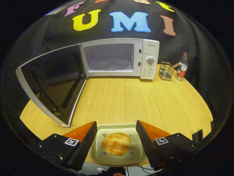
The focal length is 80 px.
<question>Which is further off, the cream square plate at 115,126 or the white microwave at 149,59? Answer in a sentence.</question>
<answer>When the cream square plate at 115,126 and the white microwave at 149,59 are compared by camera distance, the farther is the white microwave.</answer>
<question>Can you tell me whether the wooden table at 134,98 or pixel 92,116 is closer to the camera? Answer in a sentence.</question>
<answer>Of the wooden table at 134,98 and pixel 92,116, the camera is closer to pixel 92,116.</answer>
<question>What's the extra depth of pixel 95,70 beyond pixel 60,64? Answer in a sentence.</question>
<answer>The difference in camera distance, pixel 95,70 minus pixel 60,64, is 9.0 in.</answer>
